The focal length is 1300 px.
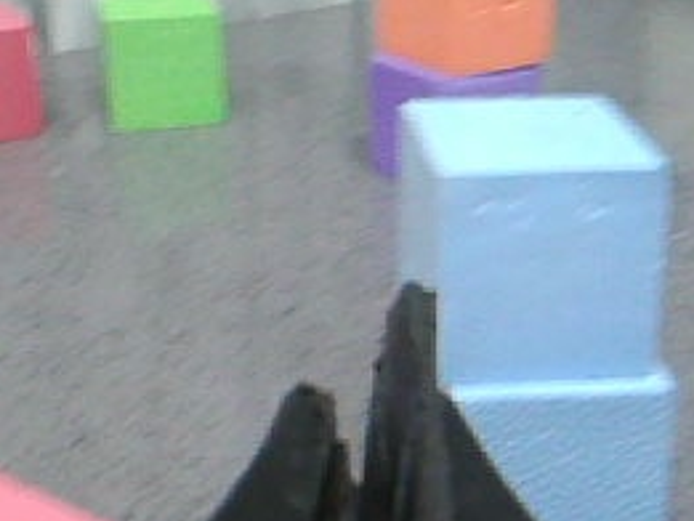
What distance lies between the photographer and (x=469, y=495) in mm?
101

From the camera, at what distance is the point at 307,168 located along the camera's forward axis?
647mm

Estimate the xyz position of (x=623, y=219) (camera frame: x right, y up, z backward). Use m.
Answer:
(0.069, 0.010, -0.325)

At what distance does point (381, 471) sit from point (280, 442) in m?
0.014

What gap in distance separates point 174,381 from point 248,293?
71mm

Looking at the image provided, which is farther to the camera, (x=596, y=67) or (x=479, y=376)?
(x=596, y=67)

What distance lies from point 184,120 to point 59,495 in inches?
13.39

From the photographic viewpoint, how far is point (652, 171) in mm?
320

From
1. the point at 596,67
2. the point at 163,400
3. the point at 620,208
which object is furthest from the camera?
the point at 596,67

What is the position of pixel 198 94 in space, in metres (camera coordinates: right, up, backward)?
(-0.080, 0.090, -0.701)

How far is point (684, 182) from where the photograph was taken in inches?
24.91

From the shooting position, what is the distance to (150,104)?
0.696m

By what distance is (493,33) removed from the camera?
58.9cm

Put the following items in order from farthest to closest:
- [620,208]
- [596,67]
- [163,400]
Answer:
1. [596,67]
2. [163,400]
3. [620,208]

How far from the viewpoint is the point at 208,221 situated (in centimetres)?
58.5

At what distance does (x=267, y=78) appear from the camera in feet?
2.589

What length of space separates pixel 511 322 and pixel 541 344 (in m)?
0.010

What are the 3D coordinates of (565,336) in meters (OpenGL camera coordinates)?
(0.056, -0.019, -0.336)

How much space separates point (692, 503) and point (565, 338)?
0.089 m

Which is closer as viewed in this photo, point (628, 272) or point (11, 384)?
point (628, 272)

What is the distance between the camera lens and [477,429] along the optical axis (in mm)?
338

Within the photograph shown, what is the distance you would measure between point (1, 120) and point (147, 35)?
87mm
